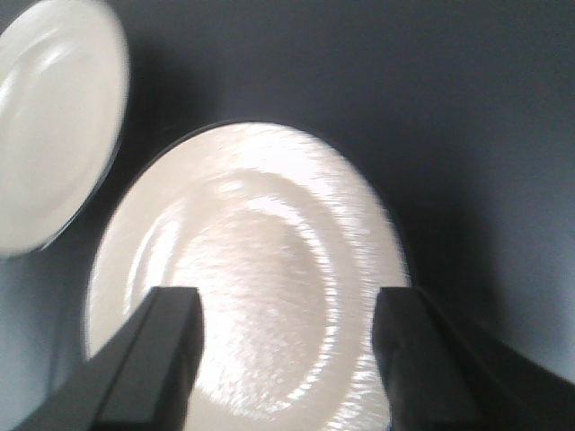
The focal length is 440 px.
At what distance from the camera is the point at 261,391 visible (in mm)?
250

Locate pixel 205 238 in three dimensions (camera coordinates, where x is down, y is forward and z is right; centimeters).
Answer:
(2.4, 28.7, -5.3)

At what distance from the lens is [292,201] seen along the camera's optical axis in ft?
0.827

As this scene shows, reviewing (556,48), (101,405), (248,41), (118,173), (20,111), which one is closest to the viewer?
(101,405)

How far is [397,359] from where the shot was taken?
91 mm

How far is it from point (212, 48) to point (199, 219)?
0.147 meters

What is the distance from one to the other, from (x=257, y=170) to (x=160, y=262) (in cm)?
9.4

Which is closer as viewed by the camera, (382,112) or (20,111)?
(382,112)

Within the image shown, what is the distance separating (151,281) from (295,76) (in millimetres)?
171

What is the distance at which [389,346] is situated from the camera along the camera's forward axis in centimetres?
9.8

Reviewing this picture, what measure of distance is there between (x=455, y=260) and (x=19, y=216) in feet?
1.164

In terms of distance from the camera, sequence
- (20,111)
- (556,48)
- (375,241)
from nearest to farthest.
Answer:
(375,241), (556,48), (20,111)

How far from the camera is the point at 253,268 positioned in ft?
0.880

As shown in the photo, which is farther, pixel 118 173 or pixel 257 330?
pixel 118 173

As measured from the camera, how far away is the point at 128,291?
0.969 ft

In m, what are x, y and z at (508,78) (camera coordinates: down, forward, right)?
(-0.070, 0.253, 0.125)

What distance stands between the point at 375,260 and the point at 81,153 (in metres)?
0.263

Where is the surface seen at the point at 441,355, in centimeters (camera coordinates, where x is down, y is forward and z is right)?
(2.9, 8.4, 2.9)

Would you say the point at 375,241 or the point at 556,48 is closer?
the point at 375,241

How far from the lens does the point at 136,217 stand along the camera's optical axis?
299mm

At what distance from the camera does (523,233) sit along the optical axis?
23.6cm

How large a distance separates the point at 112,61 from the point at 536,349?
32.8cm

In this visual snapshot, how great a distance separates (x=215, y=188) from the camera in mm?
279
